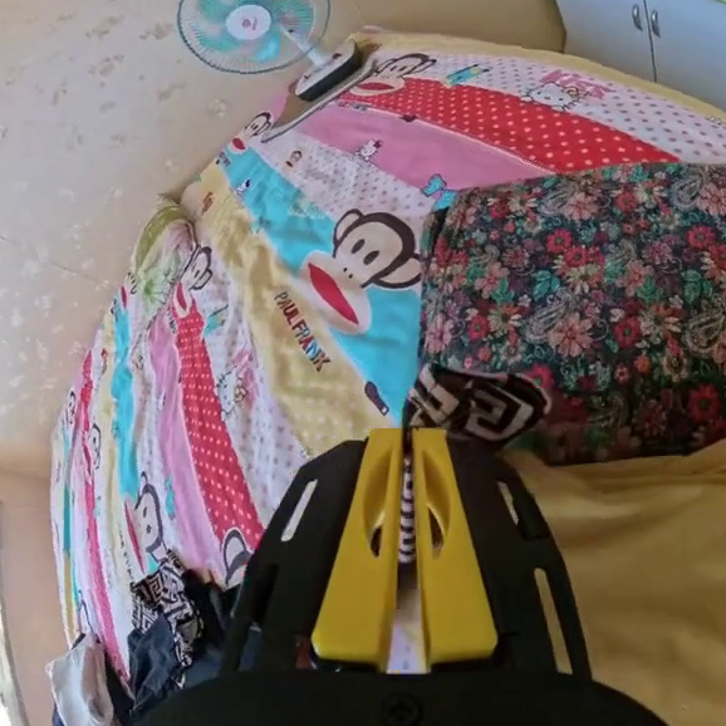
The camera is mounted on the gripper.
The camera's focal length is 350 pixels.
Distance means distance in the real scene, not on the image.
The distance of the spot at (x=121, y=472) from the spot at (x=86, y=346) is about 87.6 cm.
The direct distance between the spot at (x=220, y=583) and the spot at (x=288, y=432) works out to 25.4 cm.
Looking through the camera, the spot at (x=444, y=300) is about 33.0 cm away.
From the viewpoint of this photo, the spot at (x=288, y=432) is 42.0 cm away.
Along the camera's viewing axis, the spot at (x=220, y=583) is 42.1 cm out.
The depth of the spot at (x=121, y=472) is 72.2 cm.
